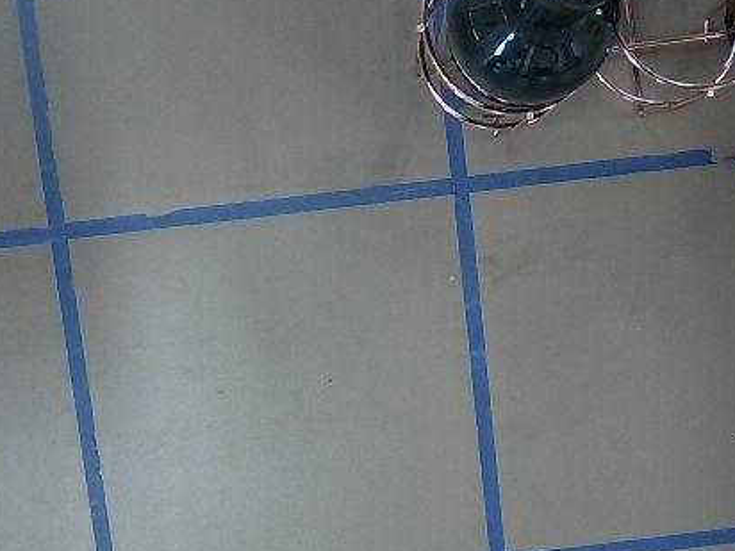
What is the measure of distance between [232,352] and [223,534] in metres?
0.12

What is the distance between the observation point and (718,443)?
50.4cm

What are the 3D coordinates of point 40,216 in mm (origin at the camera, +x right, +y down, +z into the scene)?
(-197, -35, 513)

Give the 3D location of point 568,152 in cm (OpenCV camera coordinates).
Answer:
(12.2, -7.5, 49.5)

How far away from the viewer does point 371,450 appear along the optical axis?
1.689 feet

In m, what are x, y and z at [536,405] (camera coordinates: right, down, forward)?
(0.105, 0.081, 0.508)

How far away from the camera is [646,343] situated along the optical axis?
1.644 feet

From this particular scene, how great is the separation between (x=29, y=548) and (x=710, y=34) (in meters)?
0.52

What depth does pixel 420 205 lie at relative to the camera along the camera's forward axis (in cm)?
50.2

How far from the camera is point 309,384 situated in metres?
0.51

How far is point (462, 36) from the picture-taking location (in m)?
0.34

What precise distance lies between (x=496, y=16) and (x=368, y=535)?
33.4 cm

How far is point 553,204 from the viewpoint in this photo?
0.50 metres

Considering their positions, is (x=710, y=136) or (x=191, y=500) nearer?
(x=710, y=136)

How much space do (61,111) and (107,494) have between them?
0.776ft

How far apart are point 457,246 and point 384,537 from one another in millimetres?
189

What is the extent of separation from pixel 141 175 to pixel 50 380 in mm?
139

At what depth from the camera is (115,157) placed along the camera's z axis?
50.9 centimetres

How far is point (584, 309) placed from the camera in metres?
0.50
